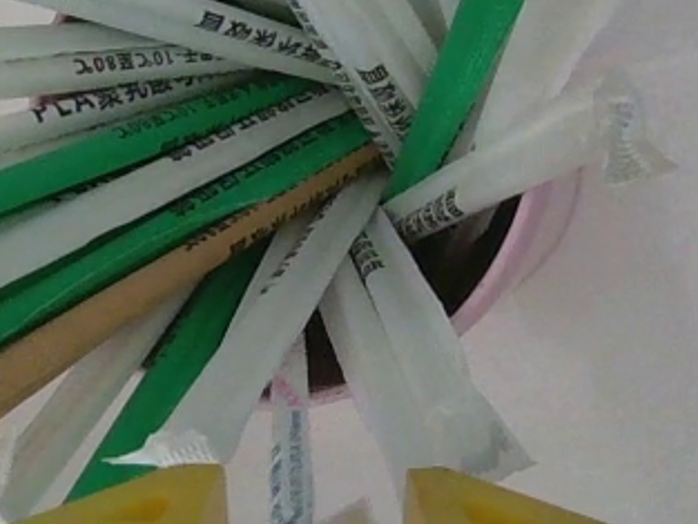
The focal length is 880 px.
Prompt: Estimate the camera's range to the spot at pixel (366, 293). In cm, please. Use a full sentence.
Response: In this image, the depth of the spot at pixel (366, 293) is roughly 15.9 centimeters.

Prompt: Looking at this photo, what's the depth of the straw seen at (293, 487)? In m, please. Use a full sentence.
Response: The camera is separated from the straw seen at (293, 487) by 0.130 meters.

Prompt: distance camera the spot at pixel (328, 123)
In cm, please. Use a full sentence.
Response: The range from the camera to the spot at pixel (328, 123) is 21.7 centimeters.

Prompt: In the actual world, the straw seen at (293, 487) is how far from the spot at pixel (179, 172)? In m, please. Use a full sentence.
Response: A string stretched from the straw seen at (293, 487) to the spot at pixel (179, 172) would measure 0.073 meters.

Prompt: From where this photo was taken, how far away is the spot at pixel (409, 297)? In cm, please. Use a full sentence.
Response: The z-distance from the camera to the spot at pixel (409, 297) is 15.1 centimeters.

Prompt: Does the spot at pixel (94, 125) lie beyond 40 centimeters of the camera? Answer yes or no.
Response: No

